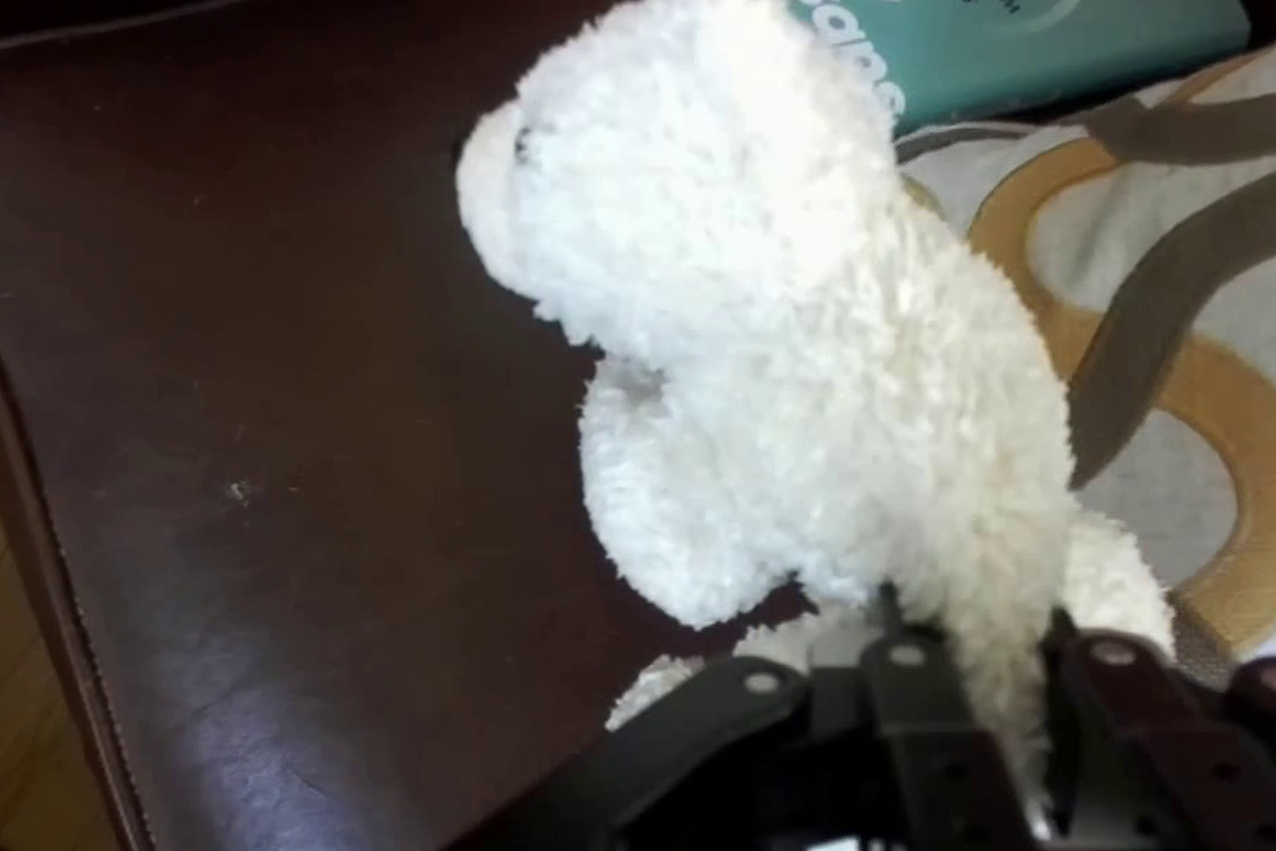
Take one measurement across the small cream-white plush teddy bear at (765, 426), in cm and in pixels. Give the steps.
Real size ≈ 8.0 cm
Endpoints: (600, 538), (997, 270)
Apparent size = √((997 - 600)² + (538 - 270)²) = 479 px
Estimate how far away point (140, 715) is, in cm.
34.9
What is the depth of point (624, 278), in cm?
15.2
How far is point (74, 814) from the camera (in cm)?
74.7
